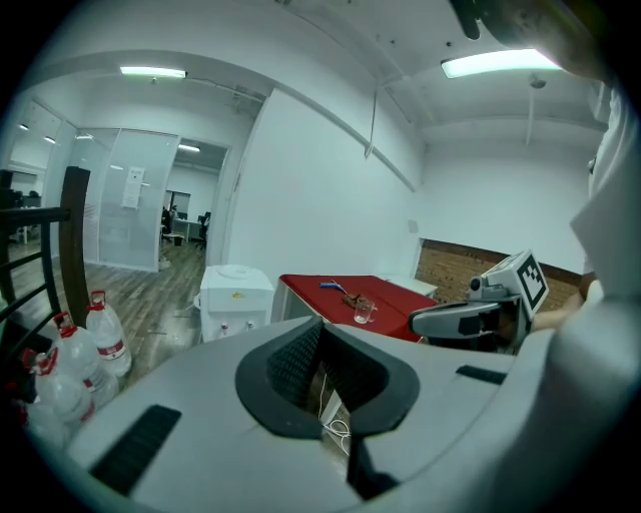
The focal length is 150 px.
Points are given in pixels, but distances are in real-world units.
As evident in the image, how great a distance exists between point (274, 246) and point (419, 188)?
2378 millimetres

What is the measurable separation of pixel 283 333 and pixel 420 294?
1.591 metres

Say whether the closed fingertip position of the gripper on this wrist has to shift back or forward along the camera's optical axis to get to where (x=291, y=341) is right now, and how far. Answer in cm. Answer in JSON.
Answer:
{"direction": "back", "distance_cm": 3.8}

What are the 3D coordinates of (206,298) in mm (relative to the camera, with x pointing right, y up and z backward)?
(-421, -161, -470)

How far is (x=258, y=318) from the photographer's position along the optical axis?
61.5 cm

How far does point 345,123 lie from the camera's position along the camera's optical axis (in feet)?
3.609

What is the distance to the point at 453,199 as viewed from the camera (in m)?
1.760

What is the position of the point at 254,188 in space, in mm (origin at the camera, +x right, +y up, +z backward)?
(-426, 422, -883)

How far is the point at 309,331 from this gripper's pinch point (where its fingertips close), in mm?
27

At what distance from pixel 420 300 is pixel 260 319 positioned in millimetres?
1202

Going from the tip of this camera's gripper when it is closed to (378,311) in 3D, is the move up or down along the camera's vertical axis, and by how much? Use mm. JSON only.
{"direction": "down", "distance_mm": 268}

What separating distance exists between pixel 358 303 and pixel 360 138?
1499 mm

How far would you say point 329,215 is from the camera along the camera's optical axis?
1252 millimetres

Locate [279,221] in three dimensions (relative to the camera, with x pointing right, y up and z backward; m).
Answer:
(-0.289, 0.228, -1.025)

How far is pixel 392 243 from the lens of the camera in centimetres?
190.5

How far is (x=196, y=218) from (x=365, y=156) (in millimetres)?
5382

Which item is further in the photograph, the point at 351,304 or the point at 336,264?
the point at 336,264

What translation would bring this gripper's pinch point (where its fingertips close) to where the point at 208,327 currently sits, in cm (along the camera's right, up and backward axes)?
(-46.3, -24.1, -38.7)

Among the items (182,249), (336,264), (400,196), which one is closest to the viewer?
(336,264)

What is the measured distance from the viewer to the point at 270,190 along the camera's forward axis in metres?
0.944

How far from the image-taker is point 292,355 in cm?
7.2

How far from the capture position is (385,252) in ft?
6.066

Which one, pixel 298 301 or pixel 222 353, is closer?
pixel 222 353

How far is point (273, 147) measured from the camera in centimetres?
88.1

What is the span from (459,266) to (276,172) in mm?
2577

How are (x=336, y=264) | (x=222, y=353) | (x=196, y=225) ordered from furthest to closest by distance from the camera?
(x=196, y=225), (x=336, y=264), (x=222, y=353)
